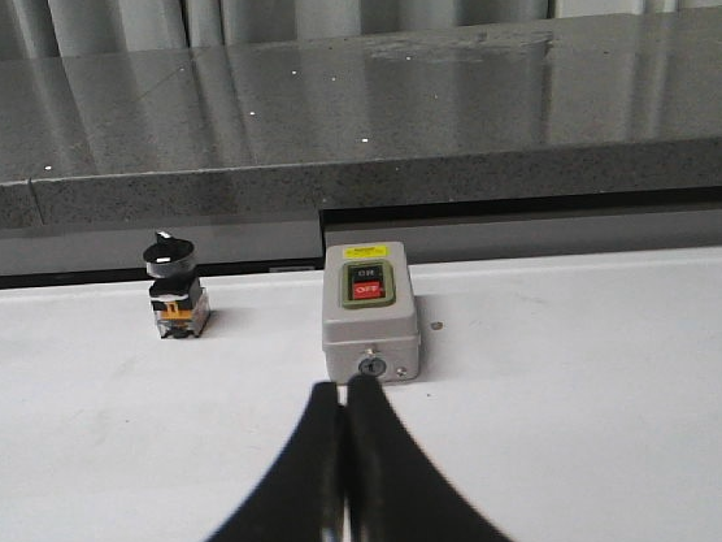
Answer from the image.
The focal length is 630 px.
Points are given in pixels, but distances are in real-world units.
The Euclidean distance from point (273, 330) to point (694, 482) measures 26.5 centimeters.
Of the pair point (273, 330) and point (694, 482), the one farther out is point (273, 330).
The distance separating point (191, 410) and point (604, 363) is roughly 24.8 centimeters.
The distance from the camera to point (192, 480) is 33.4 centimeters.
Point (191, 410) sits 38.1 centimeters from the camera.
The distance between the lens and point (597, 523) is 29.0 centimeters.
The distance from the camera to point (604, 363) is 38.7 centimeters.
